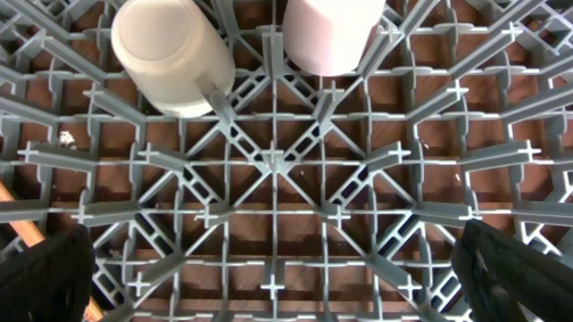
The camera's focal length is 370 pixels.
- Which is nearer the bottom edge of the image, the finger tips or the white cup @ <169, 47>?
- The finger tips.
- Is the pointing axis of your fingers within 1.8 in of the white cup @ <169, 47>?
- Nope.
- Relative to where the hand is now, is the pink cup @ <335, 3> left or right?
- Right.
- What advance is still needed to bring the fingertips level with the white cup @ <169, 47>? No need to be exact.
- 6 in.
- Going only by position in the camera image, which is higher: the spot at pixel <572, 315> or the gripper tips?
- The gripper tips.
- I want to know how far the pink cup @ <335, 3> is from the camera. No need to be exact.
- 9 in.
